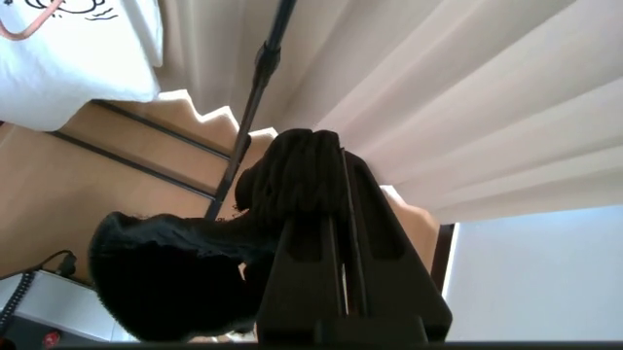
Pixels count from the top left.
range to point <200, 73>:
94 centimeters
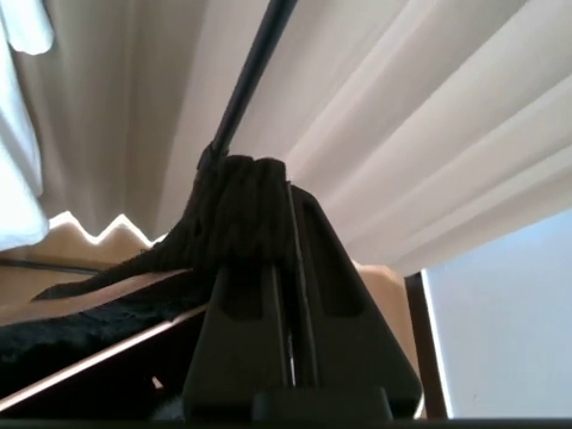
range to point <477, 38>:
59 centimeters
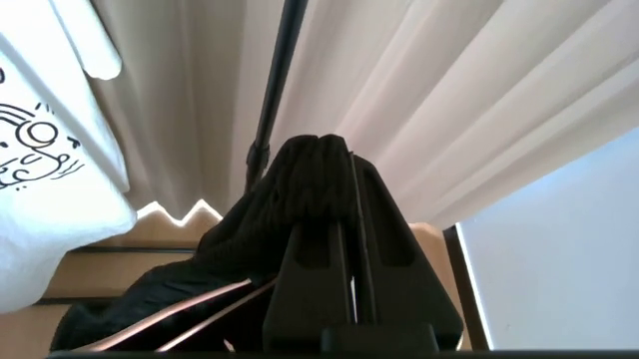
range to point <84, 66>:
54 centimeters
